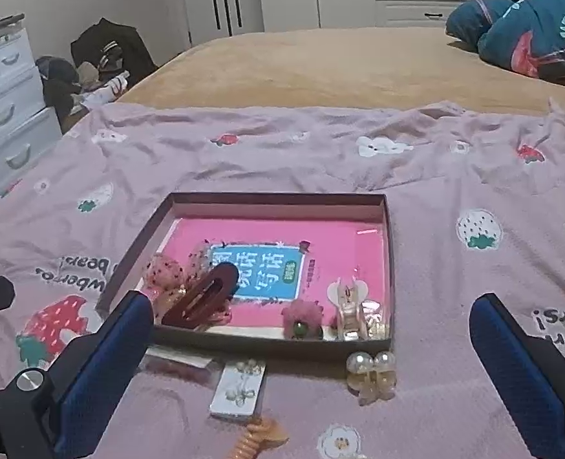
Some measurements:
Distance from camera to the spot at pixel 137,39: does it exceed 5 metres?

No

